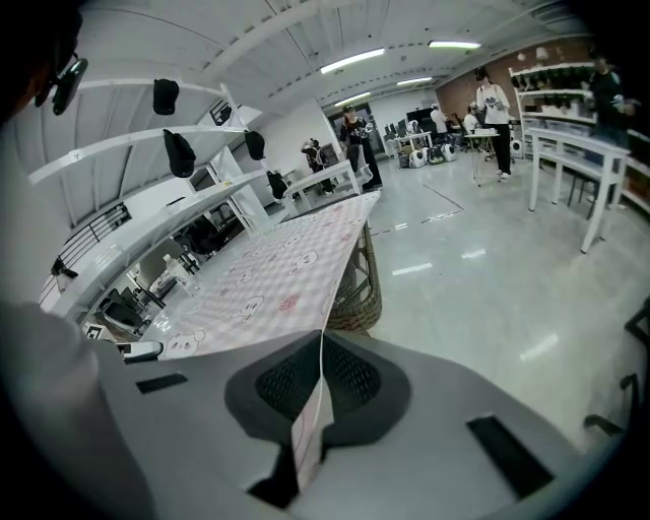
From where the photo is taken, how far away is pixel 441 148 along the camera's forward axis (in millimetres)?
2139

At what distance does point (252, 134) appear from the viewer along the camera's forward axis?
38.12 inches
